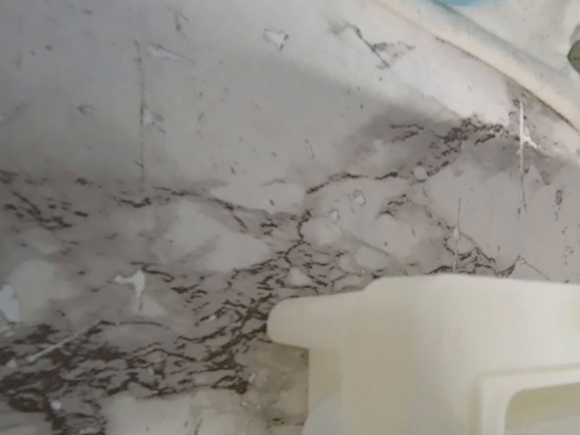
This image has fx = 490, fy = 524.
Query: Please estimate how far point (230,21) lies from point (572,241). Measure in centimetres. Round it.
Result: Just about 17 centimetres.
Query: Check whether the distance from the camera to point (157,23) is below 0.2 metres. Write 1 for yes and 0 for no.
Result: 1
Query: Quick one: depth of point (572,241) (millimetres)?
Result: Point (572,241) sits about 210 millimetres away.
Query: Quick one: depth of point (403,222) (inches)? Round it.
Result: Point (403,222) sits about 7 inches away.
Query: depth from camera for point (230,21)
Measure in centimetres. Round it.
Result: Estimated at 15 centimetres.
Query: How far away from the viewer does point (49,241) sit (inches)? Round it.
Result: 5 inches or so.
